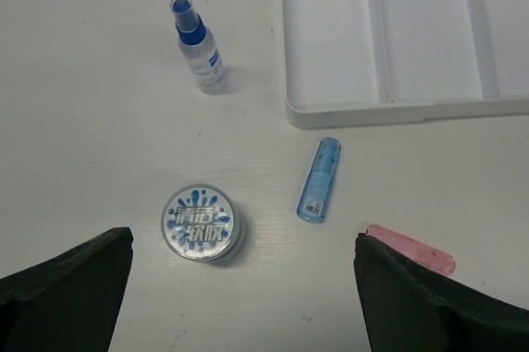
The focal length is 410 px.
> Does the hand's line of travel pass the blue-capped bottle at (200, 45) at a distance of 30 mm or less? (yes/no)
No
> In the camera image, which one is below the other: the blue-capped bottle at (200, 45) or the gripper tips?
The gripper tips
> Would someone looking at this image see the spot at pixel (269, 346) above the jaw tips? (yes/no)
No
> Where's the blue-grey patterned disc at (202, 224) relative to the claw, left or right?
Left
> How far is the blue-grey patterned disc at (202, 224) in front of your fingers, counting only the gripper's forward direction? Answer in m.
0.112 m
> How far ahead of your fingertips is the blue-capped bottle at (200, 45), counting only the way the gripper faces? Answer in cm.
23.5 cm
